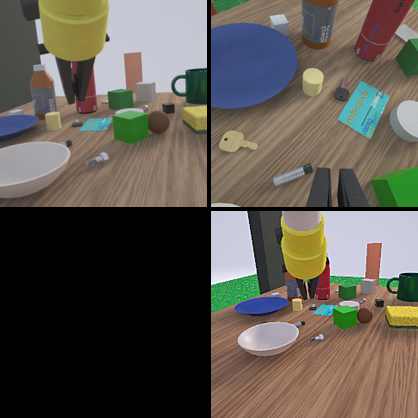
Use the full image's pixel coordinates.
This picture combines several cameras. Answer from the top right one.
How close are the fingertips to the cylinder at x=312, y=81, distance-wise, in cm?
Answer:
13.3 cm
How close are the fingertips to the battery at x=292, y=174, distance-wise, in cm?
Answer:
8.0 cm
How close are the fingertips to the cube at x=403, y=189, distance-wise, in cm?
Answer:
8.9 cm
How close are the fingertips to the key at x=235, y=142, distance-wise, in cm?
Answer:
13.8 cm
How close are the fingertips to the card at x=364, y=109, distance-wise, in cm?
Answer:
14.6 cm
